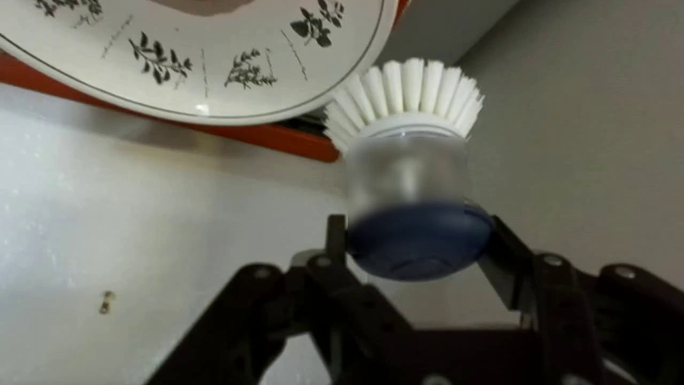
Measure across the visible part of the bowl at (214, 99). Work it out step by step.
Actual size ≈ 29.0 cm
Edge pixels: (23, 63), (372, 63)
Size in pixels = 372 − 23 = 349 px
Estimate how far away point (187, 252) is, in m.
0.45
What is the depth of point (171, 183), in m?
0.47
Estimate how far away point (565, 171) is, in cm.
36.3
